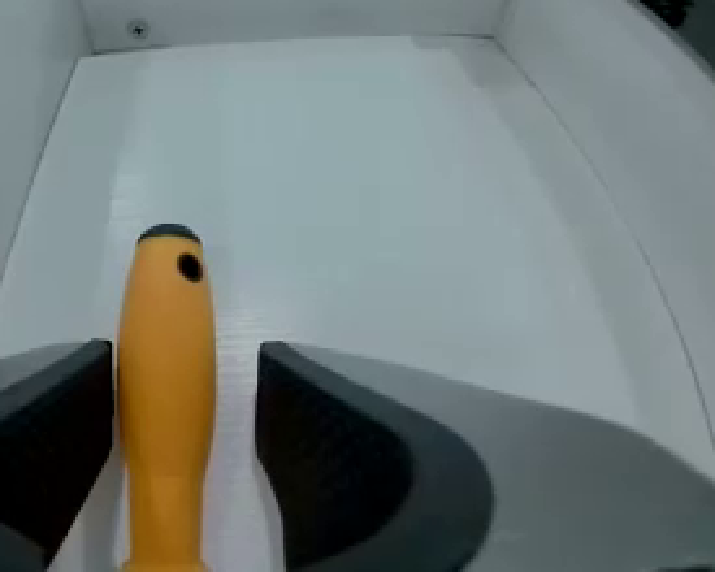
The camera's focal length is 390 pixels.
- Which one is more in the foreground, the spot at (313, 326) or the spot at (396, 94)?
- The spot at (313, 326)
- For this image, determine the depth of the spot at (289, 94). Roughly is fine.
- ~7 in
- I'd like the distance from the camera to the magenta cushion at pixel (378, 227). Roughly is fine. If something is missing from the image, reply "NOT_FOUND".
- NOT_FOUND
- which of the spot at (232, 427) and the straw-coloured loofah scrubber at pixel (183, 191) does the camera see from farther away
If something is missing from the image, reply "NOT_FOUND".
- NOT_FOUND
